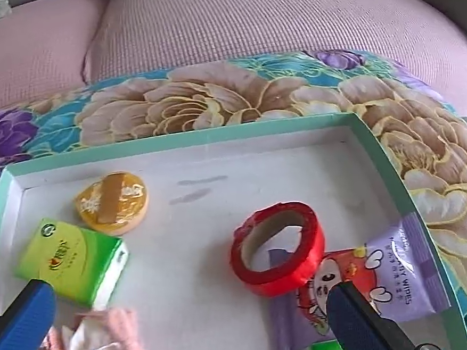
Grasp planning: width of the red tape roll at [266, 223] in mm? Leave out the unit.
55
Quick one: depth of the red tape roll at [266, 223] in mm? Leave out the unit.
196
